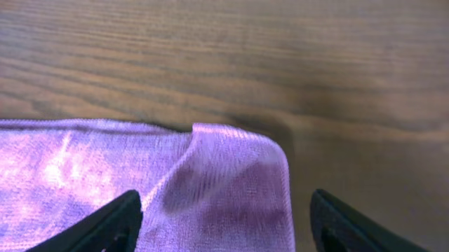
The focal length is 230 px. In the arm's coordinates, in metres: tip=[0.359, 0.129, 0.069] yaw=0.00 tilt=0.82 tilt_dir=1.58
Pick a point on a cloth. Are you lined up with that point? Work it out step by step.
Cloth: pixel (206, 174)
Going straight down, the gripper lands at: (223, 212)
Error right in the image: about -0.012 m
Error up in the image: about 0.025 m
Image right, in the arm's axes = (cos(yaw), sin(yaw)) = (cos(0.00), sin(0.00)) = (1.000, 0.000)
Image up, in the arm's axes = (-sin(yaw), cos(yaw)) = (0.000, 1.000)
Move = error right * image right + error up * image up = -0.012 * (1.000, 0.000) + 0.025 * (0.000, 1.000) = (-0.012, 0.025) m
Goal = tip + move = (0.359, 0.129) + (-0.012, 0.025) = (0.347, 0.154) m
Length of the move = sqrt((-0.012)^2 + 0.025^2) = 0.028 m
Lined up (within 0.02 m)? 0.028 >= 0.02, so no
